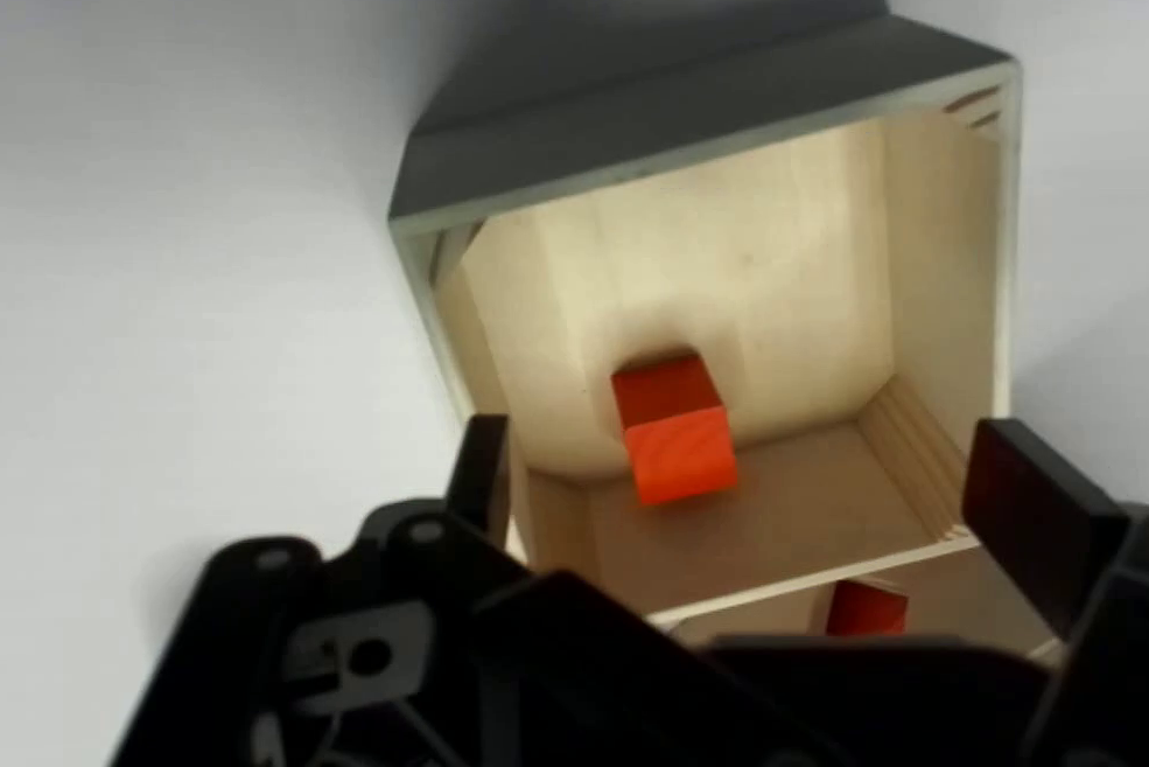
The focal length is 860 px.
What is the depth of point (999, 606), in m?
0.256
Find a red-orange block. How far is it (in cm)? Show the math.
Location: (673, 415)
Edges: (661, 363), (691, 495)
Span in pixels = sqrt((691 - 661)**2 + (495 - 363)**2) = 135 px
True span ~ 4.1 cm
Depth = focal length * true span / span in pixels = 860 * 4.1 / 135 = 26.1 cm
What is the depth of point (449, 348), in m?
0.189
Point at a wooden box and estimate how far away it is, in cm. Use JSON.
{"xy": [735, 208], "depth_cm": 24.5}
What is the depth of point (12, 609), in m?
0.287
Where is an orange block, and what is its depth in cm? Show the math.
Location: (870, 611)
Edges: (829, 608), (905, 608)
Span in pixels = 905 - 829 = 76 px
True span ~ 2.3 cm
Depth = focal length * true span / span in pixels = 860 * 2.3 / 76 = 26.0 cm
